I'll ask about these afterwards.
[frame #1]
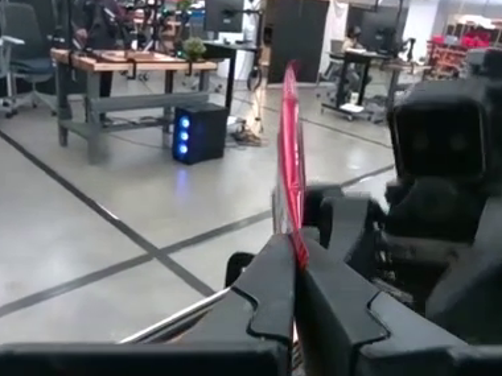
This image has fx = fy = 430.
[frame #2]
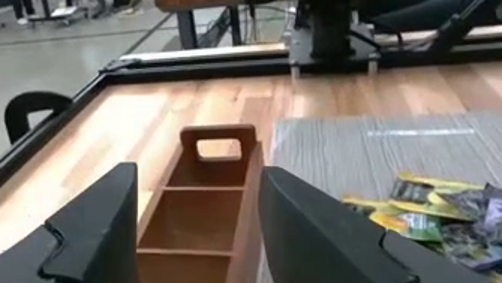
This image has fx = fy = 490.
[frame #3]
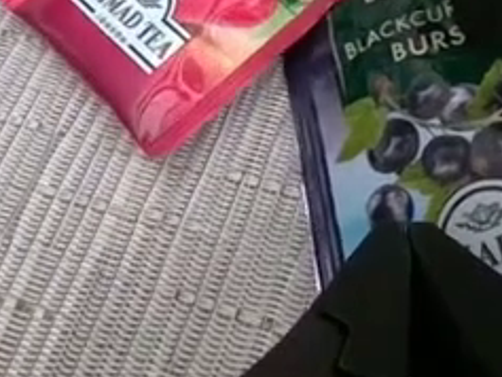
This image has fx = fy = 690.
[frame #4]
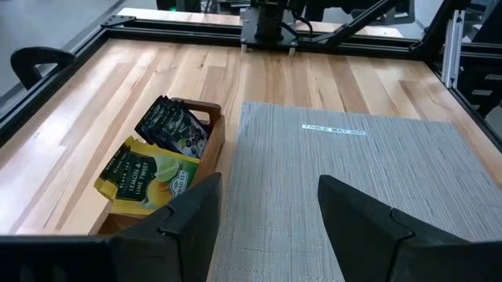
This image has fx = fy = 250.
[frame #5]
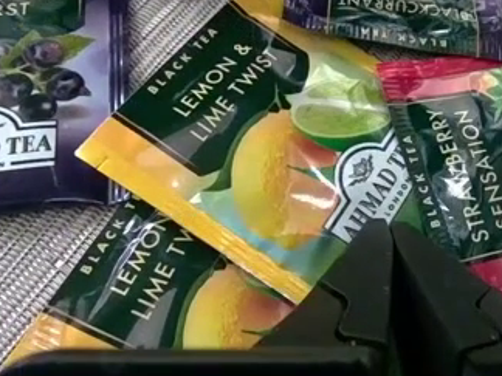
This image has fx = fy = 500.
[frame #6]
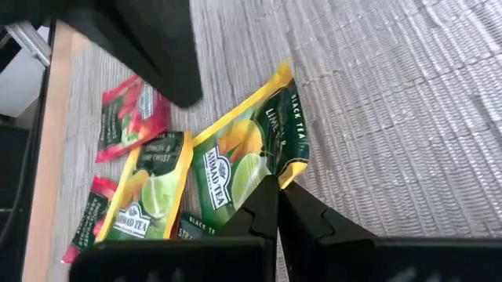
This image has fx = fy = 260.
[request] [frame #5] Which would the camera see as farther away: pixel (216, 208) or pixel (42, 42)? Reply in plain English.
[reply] Pixel (42, 42) is further.
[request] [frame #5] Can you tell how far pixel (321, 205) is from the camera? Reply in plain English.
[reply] Somewhere near 0.4 ft.
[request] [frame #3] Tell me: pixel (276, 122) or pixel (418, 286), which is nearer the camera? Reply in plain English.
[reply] Pixel (418, 286) is closer to the camera.
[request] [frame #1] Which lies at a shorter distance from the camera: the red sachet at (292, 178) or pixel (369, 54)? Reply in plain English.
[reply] The red sachet at (292, 178).
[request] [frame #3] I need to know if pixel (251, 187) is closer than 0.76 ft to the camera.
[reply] yes
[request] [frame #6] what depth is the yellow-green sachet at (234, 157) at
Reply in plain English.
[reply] The depth is 0.4 ft.
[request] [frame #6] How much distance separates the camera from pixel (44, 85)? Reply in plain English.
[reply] Roughly 1.1 ft.
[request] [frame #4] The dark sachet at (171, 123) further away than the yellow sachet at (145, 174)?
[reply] yes
